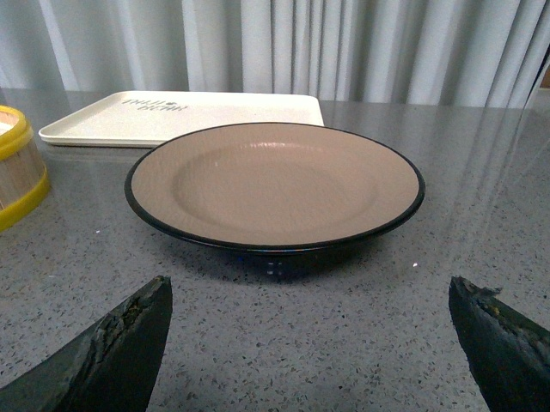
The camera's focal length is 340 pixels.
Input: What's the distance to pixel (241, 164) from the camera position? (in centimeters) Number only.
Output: 32.8
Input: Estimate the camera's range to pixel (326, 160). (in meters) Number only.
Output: 0.327
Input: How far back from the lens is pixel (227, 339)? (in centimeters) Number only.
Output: 18.7
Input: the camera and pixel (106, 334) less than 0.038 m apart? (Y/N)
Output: N
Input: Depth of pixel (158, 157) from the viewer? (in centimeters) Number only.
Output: 28.5
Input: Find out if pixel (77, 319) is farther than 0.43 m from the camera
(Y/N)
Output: N
